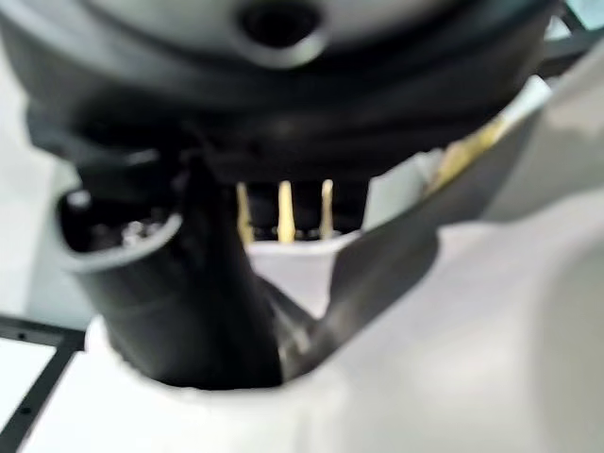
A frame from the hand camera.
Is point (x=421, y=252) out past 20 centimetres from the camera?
No.
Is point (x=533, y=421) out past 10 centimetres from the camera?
No.
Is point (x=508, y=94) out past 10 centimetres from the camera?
No.
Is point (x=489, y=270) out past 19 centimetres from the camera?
No.
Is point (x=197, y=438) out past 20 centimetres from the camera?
No.
